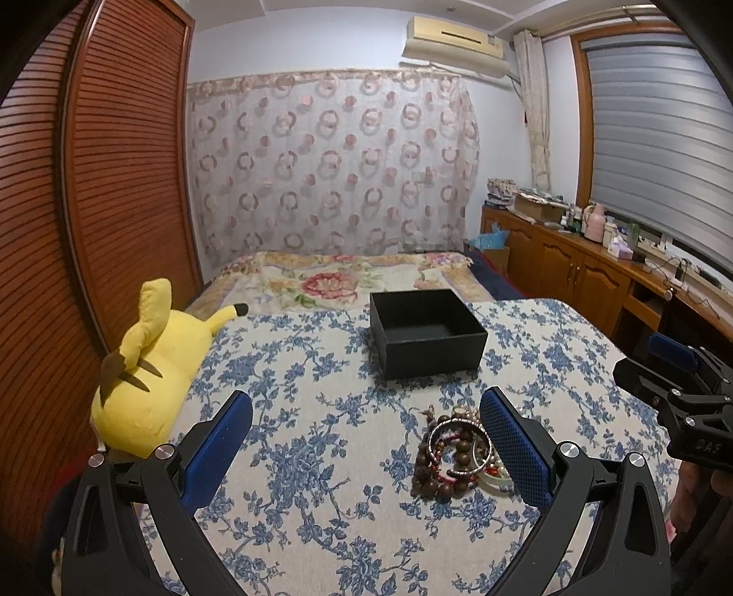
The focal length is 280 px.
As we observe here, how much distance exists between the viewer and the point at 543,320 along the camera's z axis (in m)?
0.451

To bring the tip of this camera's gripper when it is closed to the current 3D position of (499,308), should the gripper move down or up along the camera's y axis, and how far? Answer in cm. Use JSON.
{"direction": "up", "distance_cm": 4.2}

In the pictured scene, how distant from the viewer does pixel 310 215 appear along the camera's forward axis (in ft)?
6.787

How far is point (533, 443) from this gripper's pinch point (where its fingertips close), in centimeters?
8.1

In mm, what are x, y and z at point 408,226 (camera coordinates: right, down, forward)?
(349, -698, 2217)

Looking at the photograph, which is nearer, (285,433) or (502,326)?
(285,433)

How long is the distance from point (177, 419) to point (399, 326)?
34.1cm

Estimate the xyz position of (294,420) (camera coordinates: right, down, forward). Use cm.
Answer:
(-7.7, 11.5, 28.0)

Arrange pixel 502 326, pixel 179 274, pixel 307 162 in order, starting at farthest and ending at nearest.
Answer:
pixel 307 162, pixel 179 274, pixel 502 326

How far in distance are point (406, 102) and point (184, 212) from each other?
176.4 centimetres

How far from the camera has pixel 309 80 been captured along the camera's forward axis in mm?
1546

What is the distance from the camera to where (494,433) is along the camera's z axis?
0.094m

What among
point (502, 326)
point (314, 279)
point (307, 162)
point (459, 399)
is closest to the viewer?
point (459, 399)

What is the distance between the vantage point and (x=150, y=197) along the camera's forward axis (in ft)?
2.488

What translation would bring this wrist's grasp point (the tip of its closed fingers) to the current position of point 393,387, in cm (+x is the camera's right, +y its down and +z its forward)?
(3.2, 5.4, 19.4)

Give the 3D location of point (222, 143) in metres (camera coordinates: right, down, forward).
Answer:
(-1.099, -1.287, 1.667)

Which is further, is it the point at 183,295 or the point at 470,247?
the point at 470,247

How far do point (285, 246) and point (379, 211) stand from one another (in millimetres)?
794

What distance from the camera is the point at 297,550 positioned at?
0.512 feet

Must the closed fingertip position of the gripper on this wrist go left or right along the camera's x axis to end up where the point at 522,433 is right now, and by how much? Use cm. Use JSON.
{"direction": "right", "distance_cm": 5.0}

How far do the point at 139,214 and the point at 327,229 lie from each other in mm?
1557

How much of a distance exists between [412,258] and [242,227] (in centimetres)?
138.7

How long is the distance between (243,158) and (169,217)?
1.146m

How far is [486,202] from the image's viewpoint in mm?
2190

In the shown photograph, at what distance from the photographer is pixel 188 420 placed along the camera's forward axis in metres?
0.262

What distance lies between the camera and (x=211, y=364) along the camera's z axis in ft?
1.148

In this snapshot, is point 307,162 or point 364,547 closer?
point 364,547
